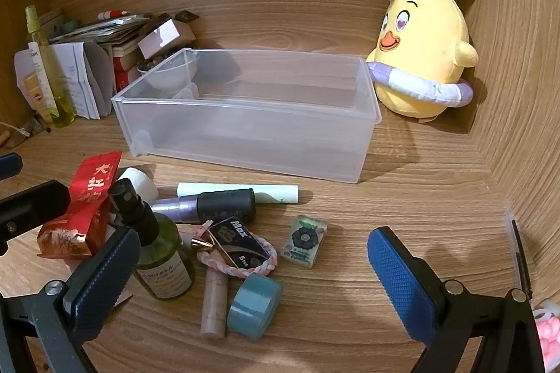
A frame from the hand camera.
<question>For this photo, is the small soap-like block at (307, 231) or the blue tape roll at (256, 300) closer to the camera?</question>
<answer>That would be the blue tape roll.</answer>
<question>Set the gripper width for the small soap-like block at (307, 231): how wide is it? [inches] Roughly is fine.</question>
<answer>About 1 in, judging by the image.</answer>
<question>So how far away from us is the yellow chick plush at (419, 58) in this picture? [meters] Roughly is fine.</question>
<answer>It's roughly 0.25 m from the lens.</answer>
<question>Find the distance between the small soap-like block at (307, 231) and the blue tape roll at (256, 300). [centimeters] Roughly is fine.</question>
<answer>That's roughly 7 cm.</answer>
